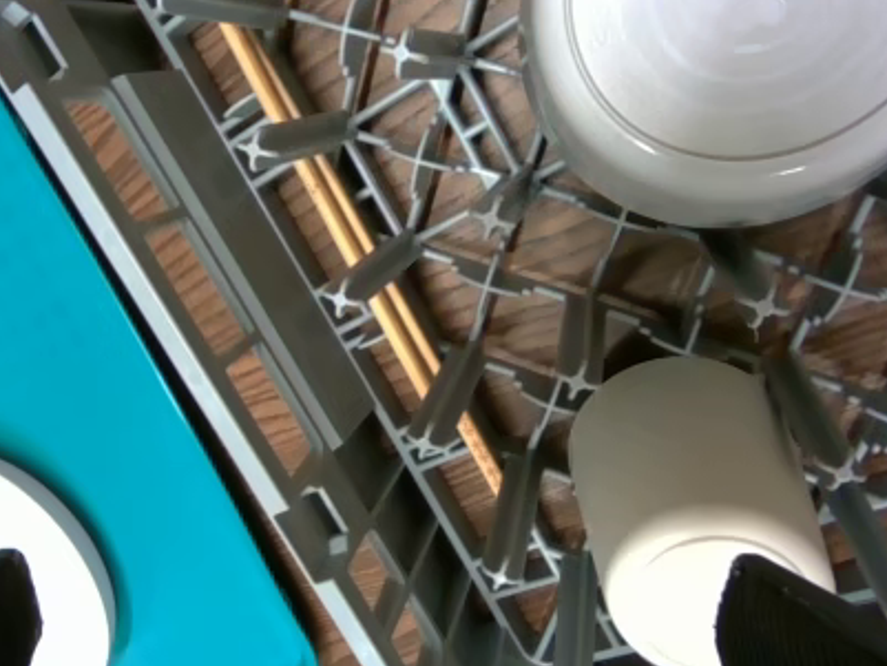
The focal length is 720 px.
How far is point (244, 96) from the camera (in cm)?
30.0
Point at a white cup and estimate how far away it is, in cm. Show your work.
Location: (693, 490)
Endpoints: (590, 550), (806, 485)
Apparent size = sqrt((806 - 590)^2 + (550 - 485)^2) = 226 px
Physical size: about 6.1 cm
Distance = focal length * physical size / apparent size = 720 * 6.1 / 226 = 19.4 cm
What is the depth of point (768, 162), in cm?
16.4
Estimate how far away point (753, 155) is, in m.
0.17
